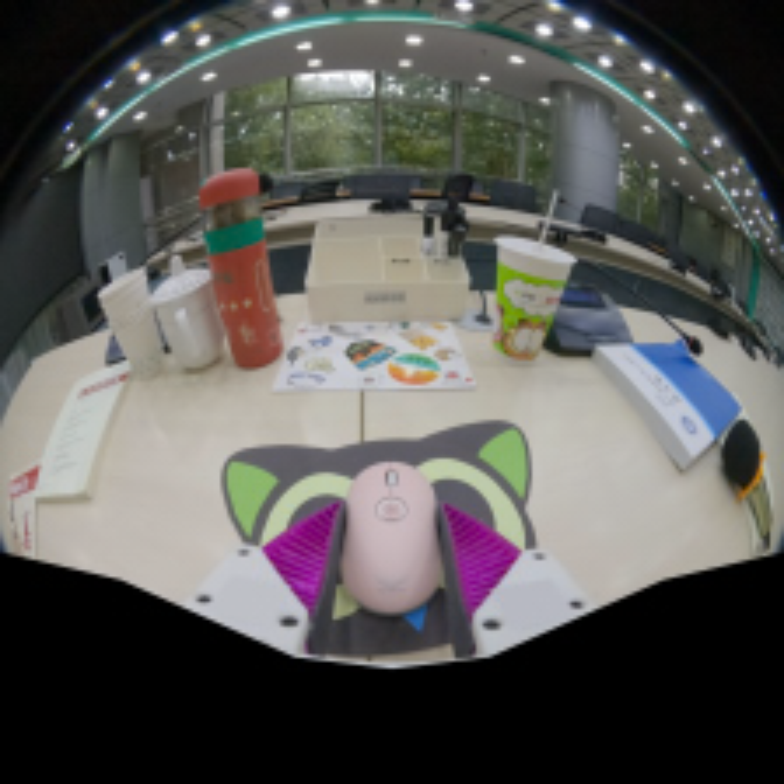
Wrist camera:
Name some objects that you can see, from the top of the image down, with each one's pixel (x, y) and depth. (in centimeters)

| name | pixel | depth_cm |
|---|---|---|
| red thermos bottle | [232, 204] | 21.7 |
| beige desk organizer | [358, 267] | 40.2 |
| white plastic cup | [533, 278] | 26.1 |
| white mug | [187, 313] | 26.7 |
| white plastic cup | [141, 337] | 28.6 |
| sticker sheet | [337, 355] | 34.7 |
| cartoon mouse pad | [481, 470] | 22.6 |

